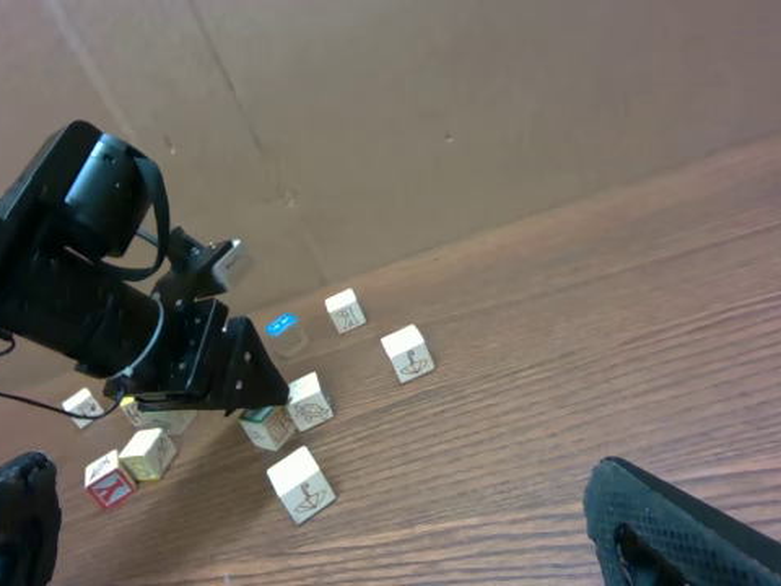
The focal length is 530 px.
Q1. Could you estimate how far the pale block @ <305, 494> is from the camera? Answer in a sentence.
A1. From where the picture was taken, the pale block @ <305, 494> is about 332 mm away.

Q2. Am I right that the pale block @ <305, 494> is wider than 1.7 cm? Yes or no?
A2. Yes.

